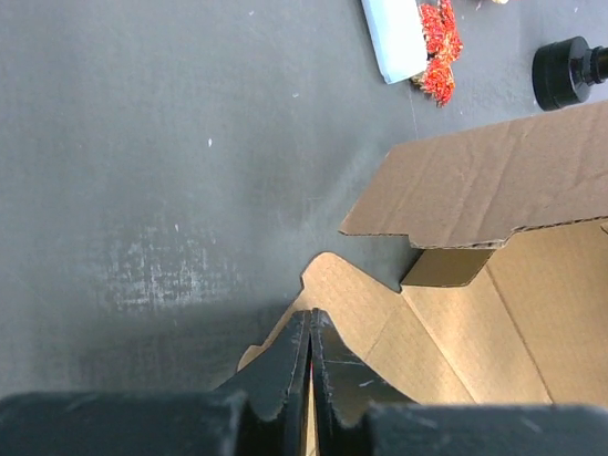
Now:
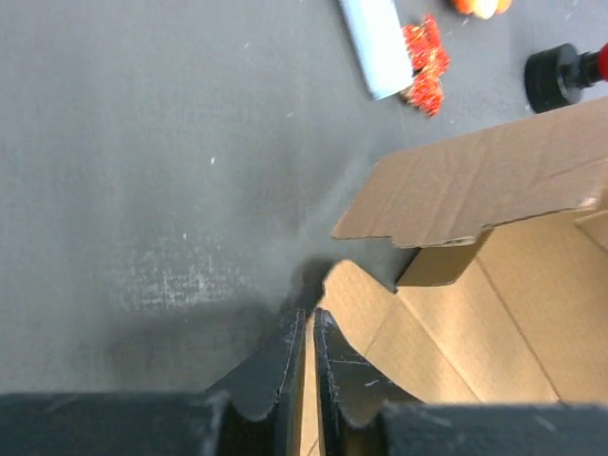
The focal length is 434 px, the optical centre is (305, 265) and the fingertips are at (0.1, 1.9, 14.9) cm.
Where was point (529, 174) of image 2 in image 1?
[569, 172]
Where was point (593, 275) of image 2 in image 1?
[604, 280]
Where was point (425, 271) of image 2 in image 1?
[433, 272]
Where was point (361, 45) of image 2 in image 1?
[375, 22]
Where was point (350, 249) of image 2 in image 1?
[356, 246]
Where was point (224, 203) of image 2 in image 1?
[221, 190]
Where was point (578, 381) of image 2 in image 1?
[575, 386]
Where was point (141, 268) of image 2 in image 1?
[125, 263]
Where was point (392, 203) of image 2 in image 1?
[407, 197]
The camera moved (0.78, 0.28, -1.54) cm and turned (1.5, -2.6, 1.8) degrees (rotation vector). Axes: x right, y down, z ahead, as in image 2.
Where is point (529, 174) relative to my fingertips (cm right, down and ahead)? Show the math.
Match in image 1: (569, 172)
Lens distortion: small
Corrected for the turn = (569, 172) rotated by (-1.5, 2.6, -1.8) degrees = (592, 173)
Parallax in x = 592 - 529 = 63 px
Pixels from centre = 592 - 305 = 287 px
Depth = (focal length · move right - pixels from centre · move ahead) / parallax = (434 · 0.78 - 287 · (-1.54)) / 63 = (338.52 - (-441.98)) / 63 = 780.5 / 63 = 12.4 cm
Right of the camera = (x - centre x) · depth / focal length = (529 - 305) · 12.4 / 434 = 6.4 cm
Down from the camera = (y - centre y) · depth / focal length = (174 - 265) · 12.4 / 434 = -2.6 cm
From the fingertips = (right, down, depth) - fingertips = (6.4, -2.6, 12.4) - (0.1, 1.9, 14.9) = (6.3, -4.5, -2.5) cm
If I closed now, would that point be between the fingertips? no
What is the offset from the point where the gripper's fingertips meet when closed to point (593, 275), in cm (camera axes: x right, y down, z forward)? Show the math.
Match in image 1: (604, 280)
Lens distortion: small
Corrected for the turn = (604, 280) rotated by (-1.5, 2.6, -1.8) degrees = (635, 282)
Parallax in x = 635 - 593 = 42 px
Pixels from centre = 635 - 305 = 330 px
Depth = (focal length · move right - pixels from centre · move ahead) / parallax = (434 · 0.78 - 330 · (-1.54)) / 42 = (338.52 - (-508.2)) / 42 = 846.72 / 42 = 20.2 cm
Right of the camera = (x - centre x) · depth / focal length = (593 - 305) · 20.2 / 434 = 13.4 cm
Down from the camera = (y - centre y) · depth / focal length = (275 - 265) · 20.2 / 434 = 0.5 cm
From the fingertips = (right, down, depth) - fingertips = (13.4, 0.5, 20.2) - (0.1, 1.9, 14.9) = (13.3, -1.4, 5.3) cm
If I closed now, would that point be between the fingertips? no
